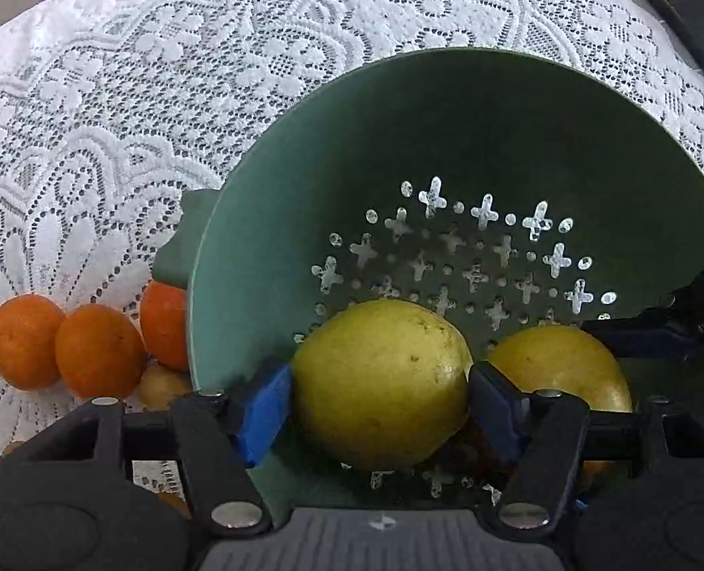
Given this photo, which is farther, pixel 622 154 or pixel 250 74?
pixel 250 74

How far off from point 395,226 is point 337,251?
0.102 feet

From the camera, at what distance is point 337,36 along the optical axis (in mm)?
269

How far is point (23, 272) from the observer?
23.3 centimetres

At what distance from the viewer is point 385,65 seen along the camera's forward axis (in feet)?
0.532

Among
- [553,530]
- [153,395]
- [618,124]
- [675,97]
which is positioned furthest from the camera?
[675,97]

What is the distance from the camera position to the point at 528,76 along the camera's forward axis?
0.171 metres

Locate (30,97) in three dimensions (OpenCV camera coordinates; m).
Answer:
(-0.226, -0.125, 0.267)

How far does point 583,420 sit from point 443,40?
0.250 meters

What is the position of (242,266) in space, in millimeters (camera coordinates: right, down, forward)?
(-38, -6, 166)

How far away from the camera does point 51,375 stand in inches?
7.80

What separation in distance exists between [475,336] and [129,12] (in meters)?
0.314

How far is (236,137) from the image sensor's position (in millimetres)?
252

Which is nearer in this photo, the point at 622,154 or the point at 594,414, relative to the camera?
the point at 594,414

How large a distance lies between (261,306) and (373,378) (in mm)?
59

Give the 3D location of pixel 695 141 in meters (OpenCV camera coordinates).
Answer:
(0.219, -0.090, 0.247)

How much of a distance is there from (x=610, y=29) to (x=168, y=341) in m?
0.334

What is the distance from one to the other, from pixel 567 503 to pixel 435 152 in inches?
6.97

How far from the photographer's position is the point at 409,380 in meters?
0.141

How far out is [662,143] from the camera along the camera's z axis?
0.522ft

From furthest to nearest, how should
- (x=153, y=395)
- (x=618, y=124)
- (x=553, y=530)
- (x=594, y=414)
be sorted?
1. (x=153, y=395)
2. (x=618, y=124)
3. (x=594, y=414)
4. (x=553, y=530)

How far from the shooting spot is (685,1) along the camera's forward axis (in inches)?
10.51

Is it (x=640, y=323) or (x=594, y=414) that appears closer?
(x=594, y=414)
